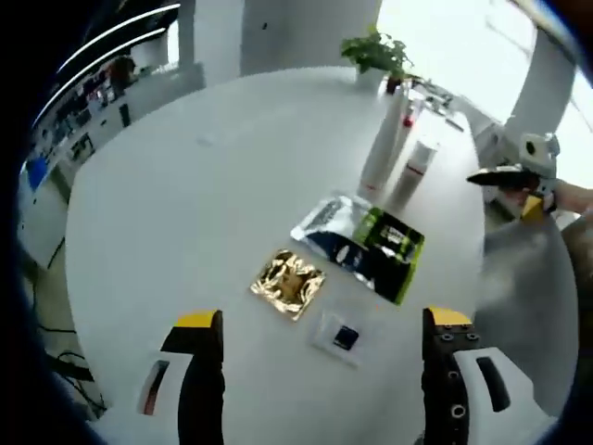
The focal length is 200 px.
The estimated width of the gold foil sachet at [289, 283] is 6 cm.
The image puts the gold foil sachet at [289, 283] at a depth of 21 cm.
